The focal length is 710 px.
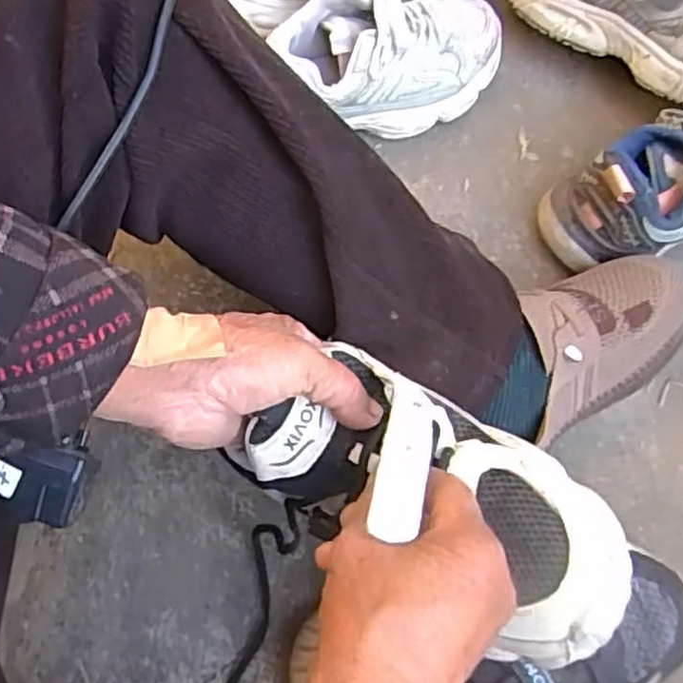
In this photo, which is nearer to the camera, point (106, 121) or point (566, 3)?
point (106, 121)

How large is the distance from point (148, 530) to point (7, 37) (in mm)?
311

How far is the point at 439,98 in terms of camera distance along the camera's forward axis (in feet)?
1.801

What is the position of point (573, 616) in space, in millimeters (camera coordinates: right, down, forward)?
(94, 111, 326)

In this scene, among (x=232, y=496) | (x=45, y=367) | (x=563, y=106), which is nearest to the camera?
(x=45, y=367)

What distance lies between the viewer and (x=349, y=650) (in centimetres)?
25.7

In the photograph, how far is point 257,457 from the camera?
345 millimetres

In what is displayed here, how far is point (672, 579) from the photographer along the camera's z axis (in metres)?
0.462

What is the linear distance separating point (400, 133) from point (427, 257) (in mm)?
199

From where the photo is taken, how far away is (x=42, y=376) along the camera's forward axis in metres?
0.257

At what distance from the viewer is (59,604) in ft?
1.462

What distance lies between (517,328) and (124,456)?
26.4 cm

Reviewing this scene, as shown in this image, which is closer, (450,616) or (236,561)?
(450,616)

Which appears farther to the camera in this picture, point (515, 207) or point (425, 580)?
point (515, 207)

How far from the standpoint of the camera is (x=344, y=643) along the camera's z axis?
25.9 centimetres

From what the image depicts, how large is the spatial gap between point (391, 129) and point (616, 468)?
29.1 cm

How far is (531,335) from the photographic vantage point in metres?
0.437

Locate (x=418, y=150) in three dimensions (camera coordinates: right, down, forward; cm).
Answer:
(6.2, -15.7, 56.8)

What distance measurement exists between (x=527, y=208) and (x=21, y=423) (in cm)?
41.8

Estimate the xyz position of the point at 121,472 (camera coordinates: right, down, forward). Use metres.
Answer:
(-0.145, 0.083, 0.472)

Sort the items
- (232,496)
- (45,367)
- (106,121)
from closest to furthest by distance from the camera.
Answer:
(45,367) < (106,121) < (232,496)

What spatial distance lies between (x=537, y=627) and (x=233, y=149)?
0.830 ft

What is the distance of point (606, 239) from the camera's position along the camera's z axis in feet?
1.674
